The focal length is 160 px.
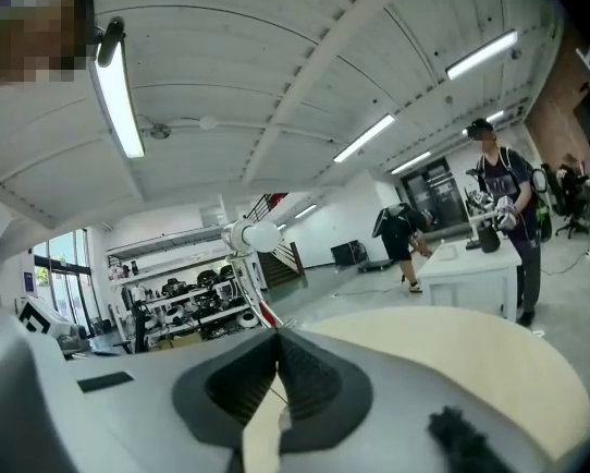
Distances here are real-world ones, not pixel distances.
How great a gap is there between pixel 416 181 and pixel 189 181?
6.389 meters

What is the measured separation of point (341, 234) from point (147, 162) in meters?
5.164

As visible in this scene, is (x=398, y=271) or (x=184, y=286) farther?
(x=398, y=271)

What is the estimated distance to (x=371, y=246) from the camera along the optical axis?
4.669m

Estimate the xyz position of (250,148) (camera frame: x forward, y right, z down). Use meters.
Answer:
(2.494, -0.707, -1.466)

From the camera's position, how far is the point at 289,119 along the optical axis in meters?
1.910

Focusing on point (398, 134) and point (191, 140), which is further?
point (398, 134)

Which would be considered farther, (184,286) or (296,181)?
(296,181)

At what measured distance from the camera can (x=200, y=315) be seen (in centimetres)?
196.3

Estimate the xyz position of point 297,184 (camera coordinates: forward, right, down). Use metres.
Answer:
(4.204, 0.081, -1.353)

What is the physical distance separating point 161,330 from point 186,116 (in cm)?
273.6

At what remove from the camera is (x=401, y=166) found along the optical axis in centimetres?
411.7

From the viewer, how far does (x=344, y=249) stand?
4.953 meters

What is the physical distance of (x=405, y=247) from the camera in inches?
85.28

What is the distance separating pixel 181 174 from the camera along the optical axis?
2337mm

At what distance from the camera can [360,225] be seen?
4.788 meters

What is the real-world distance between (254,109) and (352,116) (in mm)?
1618
